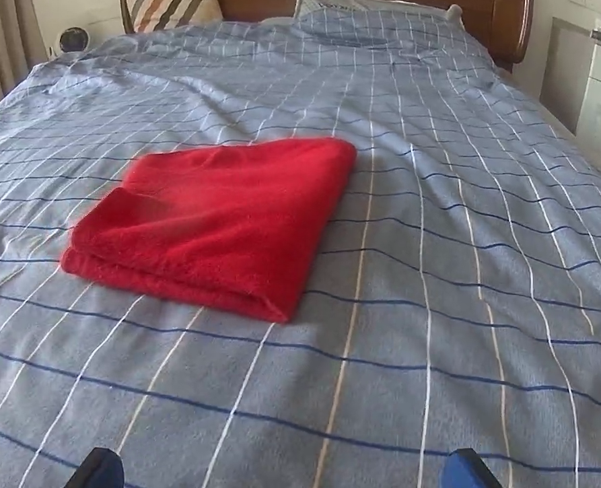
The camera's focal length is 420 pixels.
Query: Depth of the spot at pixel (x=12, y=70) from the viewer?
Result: 70.0 inches
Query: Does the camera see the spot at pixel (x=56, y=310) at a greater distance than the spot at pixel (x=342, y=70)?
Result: no
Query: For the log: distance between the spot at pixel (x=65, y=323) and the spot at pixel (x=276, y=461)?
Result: 7.0 inches
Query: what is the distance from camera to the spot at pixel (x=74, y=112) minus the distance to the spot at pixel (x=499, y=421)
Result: 21.0 inches
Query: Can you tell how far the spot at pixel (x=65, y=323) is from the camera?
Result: 9.8 inches
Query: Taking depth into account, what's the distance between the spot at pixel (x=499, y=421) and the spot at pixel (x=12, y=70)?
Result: 101.6 inches
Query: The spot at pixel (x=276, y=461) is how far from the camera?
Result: 6.7 inches
